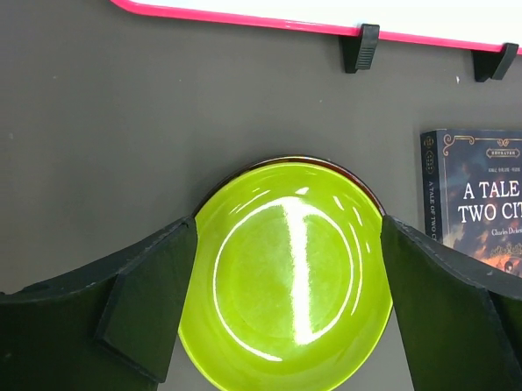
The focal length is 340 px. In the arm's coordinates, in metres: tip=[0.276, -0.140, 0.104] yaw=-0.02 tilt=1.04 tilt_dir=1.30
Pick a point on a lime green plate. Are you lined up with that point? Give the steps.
Lime green plate: at (287, 308)
Going straight down, the gripper lands at: (242, 224)
Offset right in the picture ≈ 0.032 m
Offset up in the picture ≈ -0.055 m
Picture right, in the arm's axes = (cos(yaw), sin(yaw)) = (cos(-0.02), sin(-0.02)) = (1.000, -0.020)
Picture up, in the arm's axes = (-sin(yaw), cos(yaw)) = (0.020, 1.000)
Move = offset right × picture right + offset up × picture up = 0.032 × (1.000, -0.020) + (-0.055) × (0.020, 1.000) = (0.031, -0.056) m
Target = tip + move = (0.276, -0.140) + (0.031, -0.056) = (0.307, -0.196) m
Distance to move = √(0.031² + (-0.056)²) = 0.064 m
Lined up (within 0.02 m)? 0.064 ≥ 0.02, so no
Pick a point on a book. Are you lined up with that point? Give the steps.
Book: at (492, 182)
Going straight down, the gripper lands at: (242, 224)
Offset right in the picture ≈ 0.213 m
Offset up in the picture ≈ 0.035 m
Picture right, in the arm's axes = (cos(yaw), sin(yaw)) = (cos(-0.02), sin(-0.02)) = (1.000, -0.020)
Picture up, in the arm's axes = (-sin(yaw), cos(yaw)) = (0.020, 1.000)
Move = offset right × picture right + offset up × picture up = 0.213 × (1.000, -0.020) + 0.035 × (0.020, 1.000) = (0.214, 0.031) m
Target = tip + move = (0.276, -0.140) + (0.214, 0.031) = (0.490, -0.109) m
Distance to move = √(0.214² + 0.031²) = 0.216 m
Lined up (within 0.02 m)? 0.216 ≥ 0.02, so no
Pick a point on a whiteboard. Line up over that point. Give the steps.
Whiteboard: at (482, 10)
Going straight down, the gripper lands at: (242, 224)
Offset right in the picture ≈ 0.177 m
Offset up in the picture ≈ 0.166 m
Picture right, in the arm's axes = (cos(yaw), sin(yaw)) = (cos(-0.02), sin(-0.02)) = (1.000, -0.020)
Picture up, in the arm's axes = (-sin(yaw), cos(yaw)) = (0.020, 1.000)
Move = offset right × picture right + offset up × picture up = 0.177 × (1.000, -0.020) + 0.166 × (0.020, 1.000) = (0.180, 0.162) m
Target = tip + move = (0.276, -0.140) + (0.180, 0.162) = (0.456, 0.022) m
Distance to move = √(0.180² + 0.162²) = 0.242 m
Lined up before moving (within 0.02 m)? 0.242 ≥ 0.02, so no
